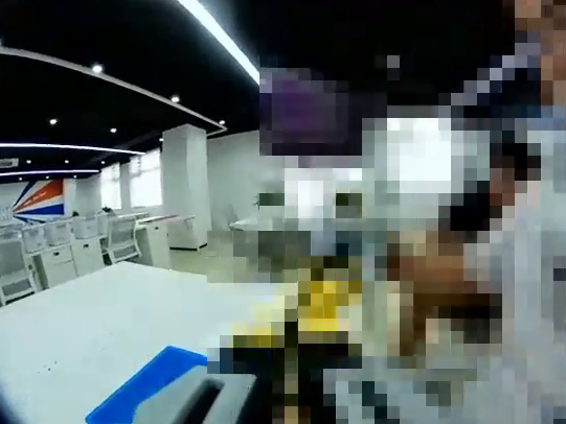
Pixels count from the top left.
which of the point at (x=232, y=162) and the point at (x=161, y=108) does the camera see from farther away
point at (x=232, y=162)

which of the point at (x=116, y=117) and the point at (x=218, y=178) does the camera see from farther away
point at (x=218, y=178)

which of the point at (x=180, y=173) and the point at (x=211, y=149) does the camera see from farther away
point at (x=211, y=149)

How far is the point at (x=243, y=178) from me, looking through this camera? In meters, please. No need to be exact. Digits only.
4.4

Please give distance of the point at (x=116, y=117) from the point at (x=180, y=173). In meters, please. No need to be exact. Digits only.
1.7

